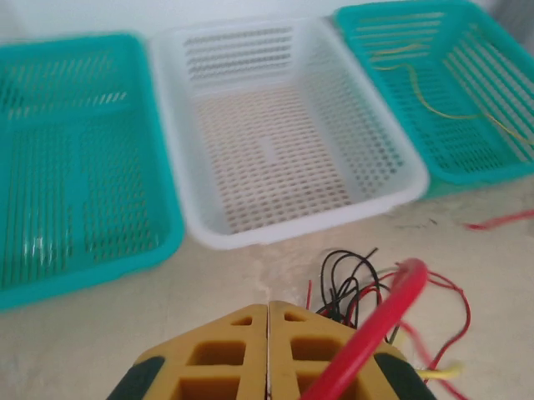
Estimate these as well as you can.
Between the white basket seen at 288,147 and the teal basket seen at 89,212, which is nearer the lens?
Answer: the teal basket
Planning a pinch grasp on the white basket seen at 288,147: how wide is it (centimeters)?
Answer: approx. 26.5 cm
Could you work out the distance between the teal basket seen at 89,212 and the white basket seen at 288,147 (centimeters)?
Answer: approx. 28.6 cm
